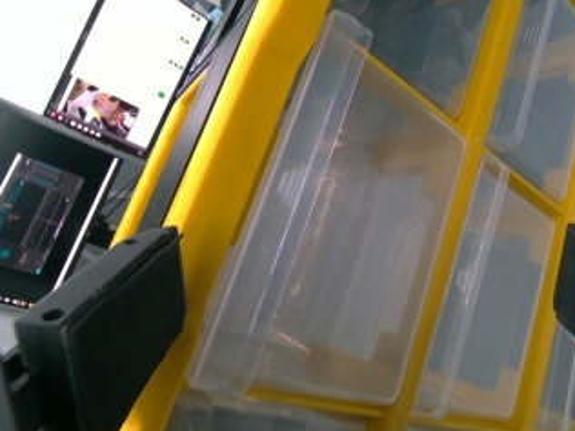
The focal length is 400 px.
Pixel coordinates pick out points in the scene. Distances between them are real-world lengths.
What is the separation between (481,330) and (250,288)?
0.422 ft

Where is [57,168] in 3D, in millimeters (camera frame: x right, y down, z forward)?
(-800, -166, 1466)

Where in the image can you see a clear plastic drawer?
[342, 235]

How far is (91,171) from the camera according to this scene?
4.924 feet

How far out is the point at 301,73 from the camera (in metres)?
0.126

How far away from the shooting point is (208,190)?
0.367 feet

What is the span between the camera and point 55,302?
65 mm

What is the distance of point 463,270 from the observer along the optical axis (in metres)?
0.162

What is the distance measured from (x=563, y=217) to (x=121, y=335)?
230 millimetres

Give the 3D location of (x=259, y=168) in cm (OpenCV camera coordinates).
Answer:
(-0.8, -1.4, 12.0)

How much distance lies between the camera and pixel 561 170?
208 mm

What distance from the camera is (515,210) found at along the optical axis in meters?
0.191

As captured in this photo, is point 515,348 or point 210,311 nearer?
point 210,311

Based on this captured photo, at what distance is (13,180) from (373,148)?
1.602 meters

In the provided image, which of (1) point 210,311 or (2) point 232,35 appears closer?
(1) point 210,311

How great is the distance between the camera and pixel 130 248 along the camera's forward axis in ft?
0.268

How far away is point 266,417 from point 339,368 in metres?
0.029

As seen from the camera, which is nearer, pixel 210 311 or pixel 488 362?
pixel 210 311
